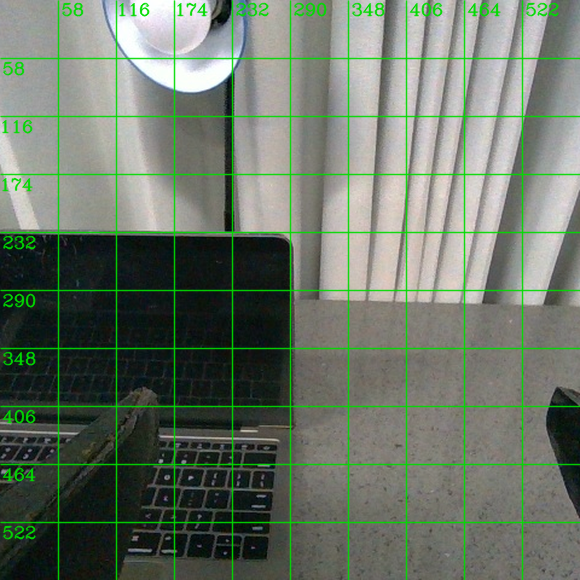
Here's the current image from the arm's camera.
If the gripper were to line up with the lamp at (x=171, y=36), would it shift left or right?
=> left
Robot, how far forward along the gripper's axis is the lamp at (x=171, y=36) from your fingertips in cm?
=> 33.2 cm
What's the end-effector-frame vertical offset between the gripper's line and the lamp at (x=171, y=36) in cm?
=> 5.9 cm up
